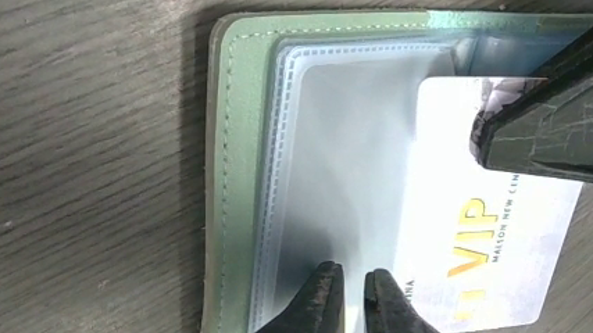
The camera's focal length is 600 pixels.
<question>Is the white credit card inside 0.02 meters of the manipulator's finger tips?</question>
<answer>no</answer>
